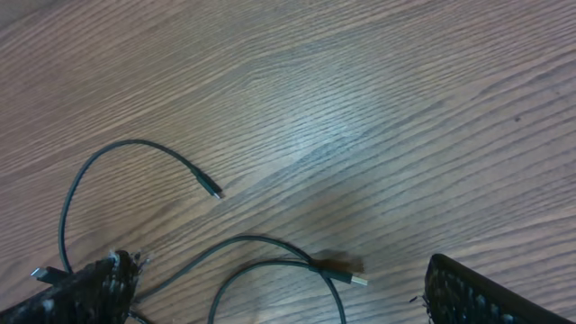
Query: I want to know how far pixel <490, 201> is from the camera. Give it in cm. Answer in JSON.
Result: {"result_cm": 24.3}
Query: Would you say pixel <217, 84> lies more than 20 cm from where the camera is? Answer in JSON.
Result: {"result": true}
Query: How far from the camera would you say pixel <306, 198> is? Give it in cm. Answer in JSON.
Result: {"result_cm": 26.5}
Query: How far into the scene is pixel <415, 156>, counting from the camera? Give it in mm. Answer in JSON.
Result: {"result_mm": 254}
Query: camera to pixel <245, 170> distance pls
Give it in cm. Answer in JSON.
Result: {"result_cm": 27.5}
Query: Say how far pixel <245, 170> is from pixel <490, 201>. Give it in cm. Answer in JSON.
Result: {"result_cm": 21.4}
